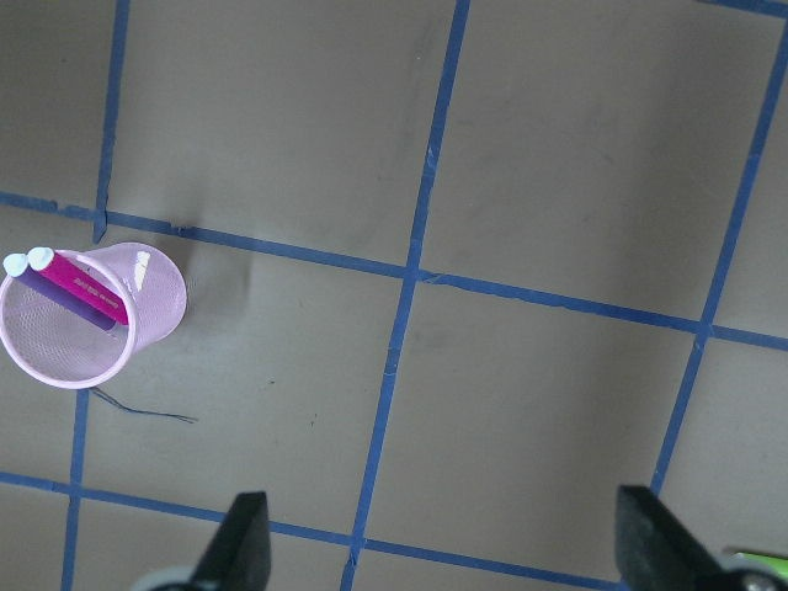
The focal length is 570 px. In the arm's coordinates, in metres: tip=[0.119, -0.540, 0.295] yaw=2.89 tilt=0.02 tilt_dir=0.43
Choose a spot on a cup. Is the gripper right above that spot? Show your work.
Cup: at (154, 296)
Spot straight below the gripper: (418, 321)
Gap right in the image ≈ -0.185 m
Gap up in the image ≈ 0.033 m
Image right, in the arm's axes = (cos(yaw), sin(yaw)) = (cos(2.89), sin(2.89)) = (-0.969, 0.249)
Image up, in the arm's axes = (-sin(yaw), cos(yaw)) = (-0.249, -0.969)
Move = gap right × image right + gap up × image up = -0.185 × (-0.969, 0.249) + 0.033 × (-0.249, -0.969) = (0.171, -0.078) m
Goal = tip + move = (0.119, -0.540) + (0.171, -0.078) = (0.290, -0.618) m
Distance to move = √(0.171² + (-0.078)²) = 0.188 m
Lined up (within 0.02 m)? 0.188 ≥ 0.02, so no
